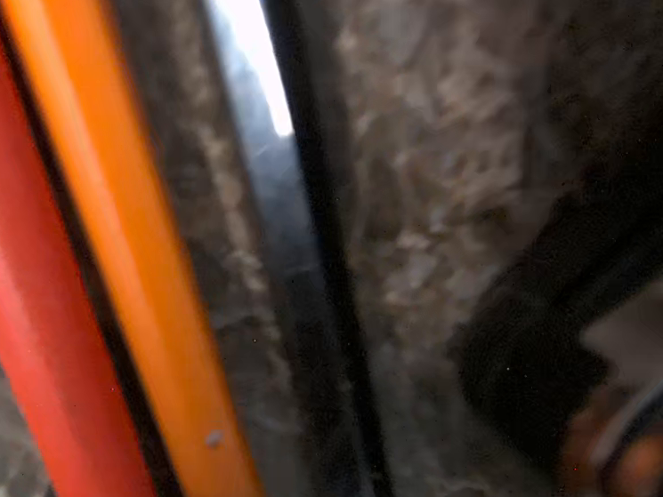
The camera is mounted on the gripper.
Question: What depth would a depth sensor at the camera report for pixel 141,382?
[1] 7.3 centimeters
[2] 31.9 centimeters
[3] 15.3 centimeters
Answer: 1

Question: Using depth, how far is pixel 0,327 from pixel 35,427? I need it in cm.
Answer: 1.3 centimeters

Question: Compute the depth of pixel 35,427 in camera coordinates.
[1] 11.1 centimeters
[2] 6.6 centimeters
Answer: 2

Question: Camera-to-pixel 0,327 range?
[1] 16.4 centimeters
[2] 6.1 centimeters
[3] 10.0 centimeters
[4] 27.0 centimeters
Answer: 2

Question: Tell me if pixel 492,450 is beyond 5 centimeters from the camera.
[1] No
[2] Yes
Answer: 2

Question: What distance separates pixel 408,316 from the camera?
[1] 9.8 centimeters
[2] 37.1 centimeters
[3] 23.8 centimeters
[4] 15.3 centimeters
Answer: 1

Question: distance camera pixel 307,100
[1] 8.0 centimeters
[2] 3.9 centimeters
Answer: 1

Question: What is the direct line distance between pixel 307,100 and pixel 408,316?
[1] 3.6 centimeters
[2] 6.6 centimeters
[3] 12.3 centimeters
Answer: 1

